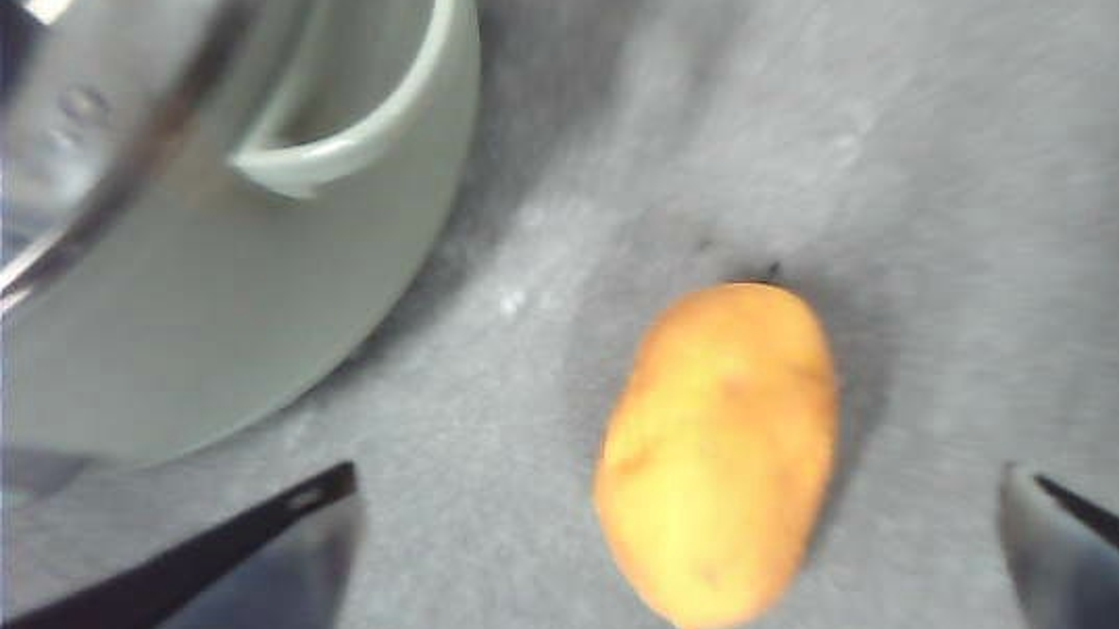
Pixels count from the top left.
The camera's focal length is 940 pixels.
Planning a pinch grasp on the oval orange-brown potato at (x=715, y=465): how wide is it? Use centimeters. Close to 5.9 cm.
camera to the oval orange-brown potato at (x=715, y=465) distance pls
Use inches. Its depth is about 9.3 in.
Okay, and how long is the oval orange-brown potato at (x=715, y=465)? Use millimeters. Probably 92 mm.
